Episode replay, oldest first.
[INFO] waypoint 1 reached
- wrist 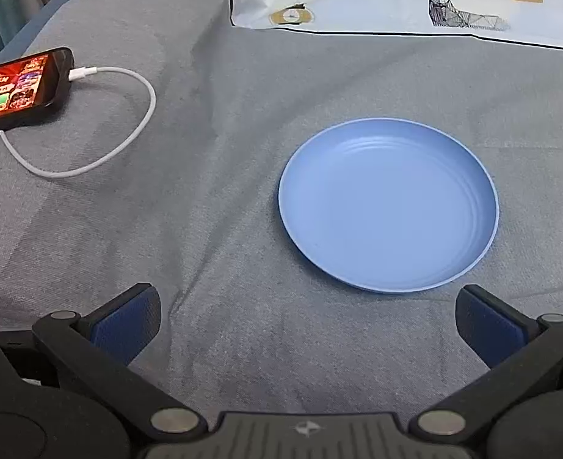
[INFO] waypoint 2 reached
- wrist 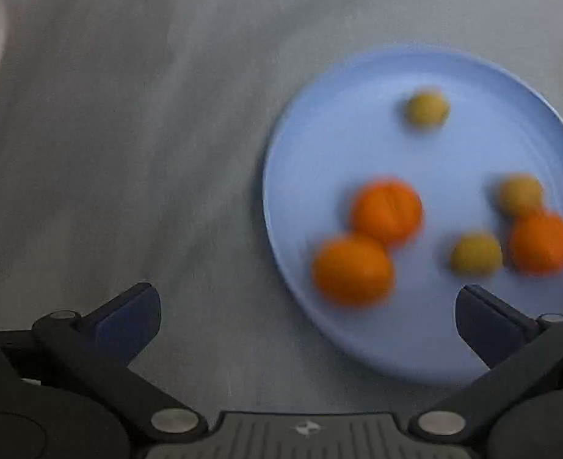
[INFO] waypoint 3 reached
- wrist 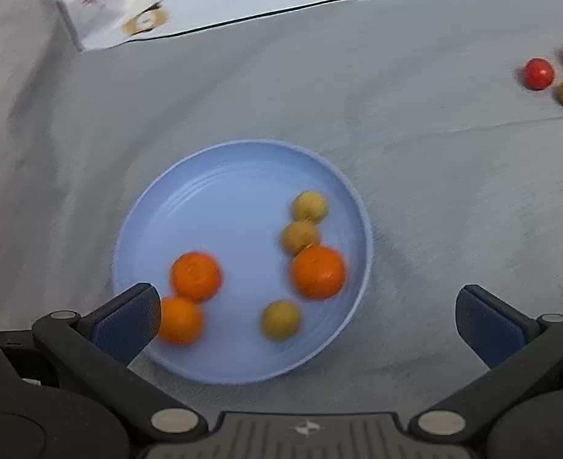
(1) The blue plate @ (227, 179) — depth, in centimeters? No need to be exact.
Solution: 38 cm.
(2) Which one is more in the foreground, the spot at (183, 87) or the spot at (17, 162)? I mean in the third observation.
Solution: The spot at (17, 162).
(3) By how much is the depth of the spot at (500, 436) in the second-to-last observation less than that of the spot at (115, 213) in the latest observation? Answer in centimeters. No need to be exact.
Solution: 33 cm.
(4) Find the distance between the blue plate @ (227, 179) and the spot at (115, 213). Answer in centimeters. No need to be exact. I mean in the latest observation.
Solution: 11 cm.
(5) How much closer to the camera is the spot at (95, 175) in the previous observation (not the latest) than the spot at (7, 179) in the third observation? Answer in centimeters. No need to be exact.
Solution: 10 cm.
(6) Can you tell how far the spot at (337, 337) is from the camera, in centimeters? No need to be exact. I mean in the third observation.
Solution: 31 cm.
